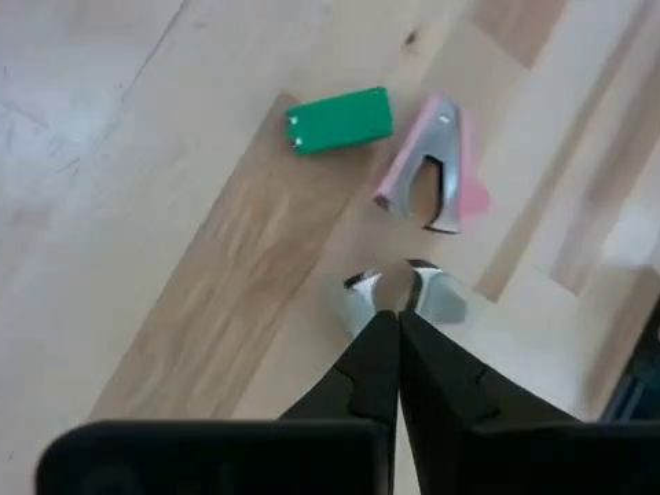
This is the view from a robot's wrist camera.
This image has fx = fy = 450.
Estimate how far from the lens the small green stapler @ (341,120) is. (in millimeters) approximately 159 millimeters
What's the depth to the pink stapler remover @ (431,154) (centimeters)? approximately 17.4 centimeters
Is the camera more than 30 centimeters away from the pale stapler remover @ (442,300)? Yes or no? no
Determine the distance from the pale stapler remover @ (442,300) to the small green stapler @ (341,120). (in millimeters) approximately 78 millimeters
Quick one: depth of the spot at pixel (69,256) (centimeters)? approximately 15.8 centimeters
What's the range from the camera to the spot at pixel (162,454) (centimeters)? approximately 3.6 centimeters
